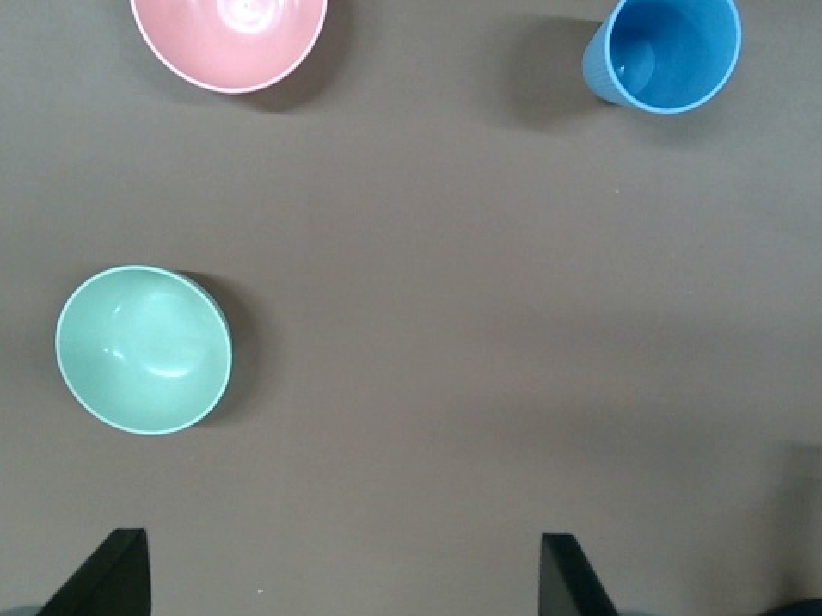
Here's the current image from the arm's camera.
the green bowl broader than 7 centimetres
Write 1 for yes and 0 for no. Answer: 1
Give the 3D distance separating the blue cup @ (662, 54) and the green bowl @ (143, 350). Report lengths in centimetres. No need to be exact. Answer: 47 centimetres
